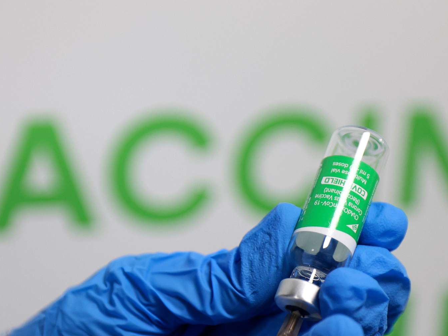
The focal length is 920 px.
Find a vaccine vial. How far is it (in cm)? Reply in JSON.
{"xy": [332, 216], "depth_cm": 22.9}
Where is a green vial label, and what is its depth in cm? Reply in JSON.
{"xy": [339, 200], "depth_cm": 22.9}
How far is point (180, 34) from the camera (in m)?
0.34
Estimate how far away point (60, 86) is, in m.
0.33
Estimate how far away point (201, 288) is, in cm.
25.3
